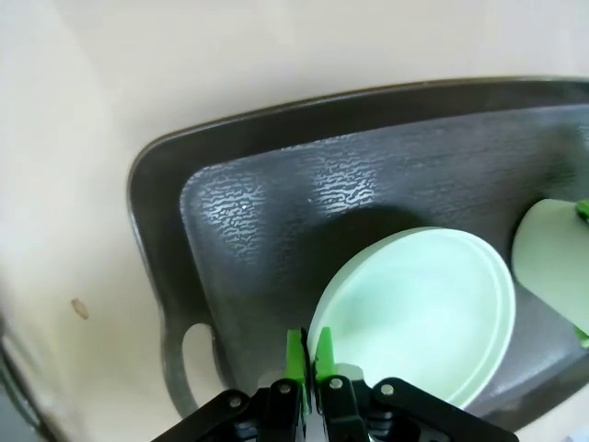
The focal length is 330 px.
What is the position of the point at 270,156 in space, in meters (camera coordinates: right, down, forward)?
(-0.010, -0.036, 0.164)

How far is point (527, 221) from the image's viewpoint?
0.178 metres

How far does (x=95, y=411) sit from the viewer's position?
185 mm

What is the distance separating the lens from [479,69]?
17.2cm

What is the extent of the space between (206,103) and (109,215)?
0.077 m

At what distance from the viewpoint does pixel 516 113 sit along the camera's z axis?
0.175 m

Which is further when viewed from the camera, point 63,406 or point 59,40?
point 63,406

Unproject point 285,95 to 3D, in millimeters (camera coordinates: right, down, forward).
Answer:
(-2, -67, 161)

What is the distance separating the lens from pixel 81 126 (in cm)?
14.7

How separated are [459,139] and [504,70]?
0.070 m

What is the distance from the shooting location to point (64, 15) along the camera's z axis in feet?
0.425

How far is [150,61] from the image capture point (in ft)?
0.485

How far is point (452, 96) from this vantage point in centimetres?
16.8

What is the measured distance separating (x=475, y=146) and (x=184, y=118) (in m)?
0.165

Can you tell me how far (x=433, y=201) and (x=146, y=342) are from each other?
188 millimetres

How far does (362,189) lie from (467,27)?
13.5 cm

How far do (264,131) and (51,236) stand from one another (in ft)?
0.440

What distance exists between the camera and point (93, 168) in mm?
152

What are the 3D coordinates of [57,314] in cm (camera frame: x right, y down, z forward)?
(-14.3, 5.3, 16.7)
